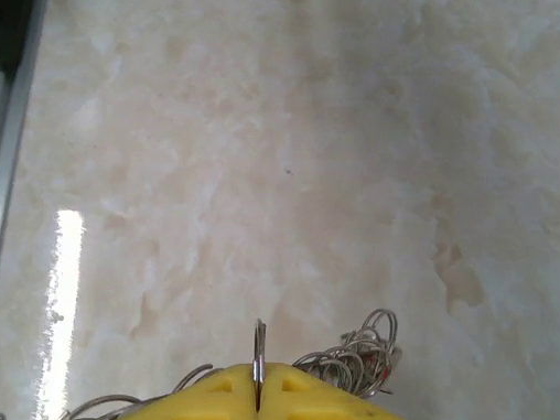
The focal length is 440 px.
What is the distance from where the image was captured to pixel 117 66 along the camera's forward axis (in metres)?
0.310

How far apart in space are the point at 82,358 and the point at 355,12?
1.069ft

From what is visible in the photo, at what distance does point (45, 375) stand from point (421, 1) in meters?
0.394

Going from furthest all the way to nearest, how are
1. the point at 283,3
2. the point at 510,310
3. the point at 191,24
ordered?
the point at 283,3, the point at 191,24, the point at 510,310

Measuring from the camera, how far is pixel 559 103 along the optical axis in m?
0.349

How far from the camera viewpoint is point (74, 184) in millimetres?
268

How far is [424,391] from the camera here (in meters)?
0.244

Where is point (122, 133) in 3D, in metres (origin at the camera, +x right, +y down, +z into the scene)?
(-0.106, -0.051, 0.288)

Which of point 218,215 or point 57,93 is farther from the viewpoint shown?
point 57,93

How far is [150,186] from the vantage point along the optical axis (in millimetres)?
275

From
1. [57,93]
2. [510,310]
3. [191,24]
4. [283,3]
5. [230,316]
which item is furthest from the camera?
[283,3]

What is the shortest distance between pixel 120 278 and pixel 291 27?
0.233 m

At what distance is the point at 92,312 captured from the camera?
0.238 meters

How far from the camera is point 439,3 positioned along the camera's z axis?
0.380 meters

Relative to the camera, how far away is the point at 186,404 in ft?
0.234

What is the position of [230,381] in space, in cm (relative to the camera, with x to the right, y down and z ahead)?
(-0.9, 3.2, 8.0)

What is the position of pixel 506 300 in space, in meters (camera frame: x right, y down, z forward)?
(0.141, 0.056, 0.274)

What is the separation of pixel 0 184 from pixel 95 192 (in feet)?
0.196

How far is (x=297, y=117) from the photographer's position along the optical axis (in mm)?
311

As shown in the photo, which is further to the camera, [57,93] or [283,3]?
[283,3]

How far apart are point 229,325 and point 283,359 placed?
0.118ft

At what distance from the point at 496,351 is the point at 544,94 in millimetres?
212
